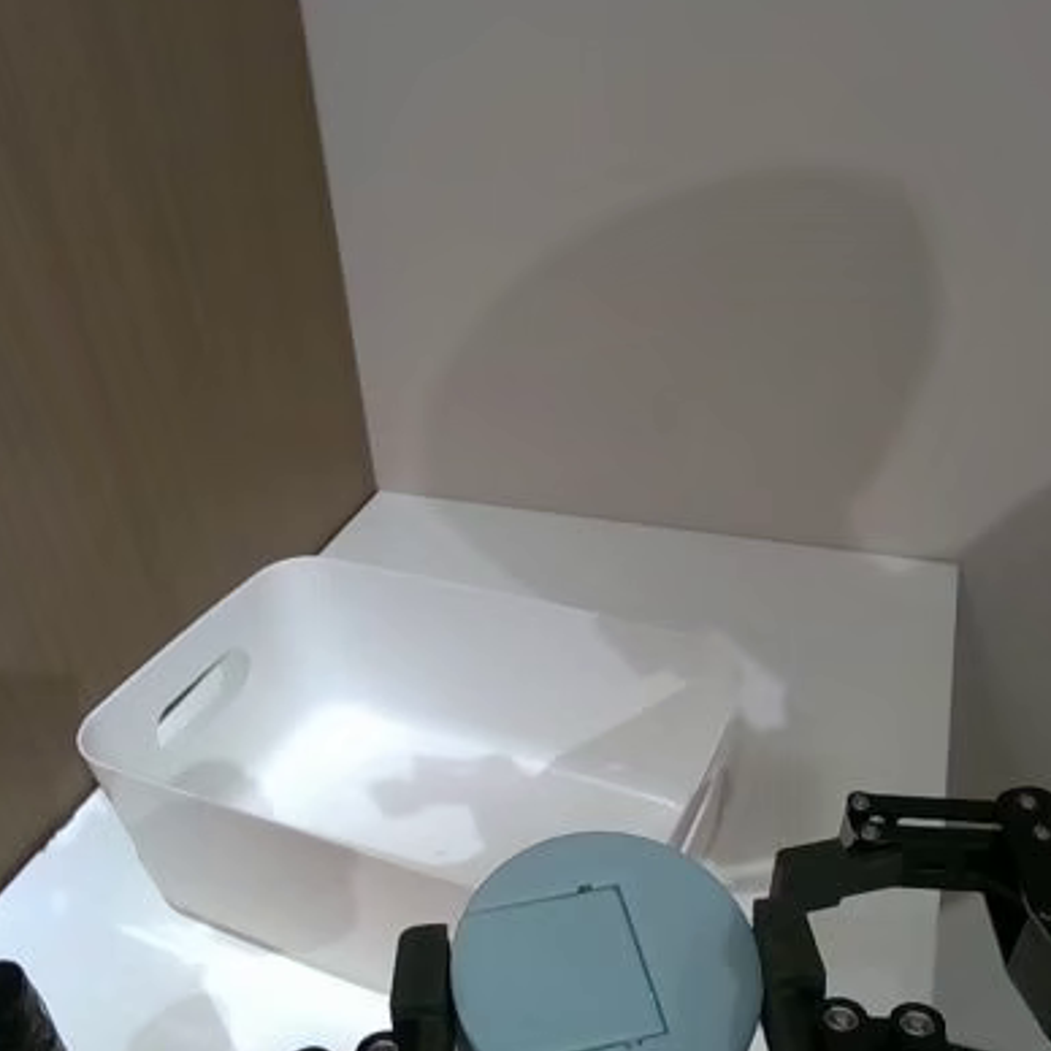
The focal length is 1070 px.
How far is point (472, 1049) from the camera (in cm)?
17.0
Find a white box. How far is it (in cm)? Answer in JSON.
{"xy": [353, 735], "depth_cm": 67.9}
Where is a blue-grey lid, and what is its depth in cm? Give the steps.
Location: (605, 965)
Endpoints: (456, 1002), (759, 1002)
Span in the image = 759 - 456 = 303 px
Physical span: about 4.9 cm
Depth = focal length * physical span / span in the image = 1070 * 4.9 / 303 = 17.3 cm
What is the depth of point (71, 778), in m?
0.641
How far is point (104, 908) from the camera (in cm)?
58.6
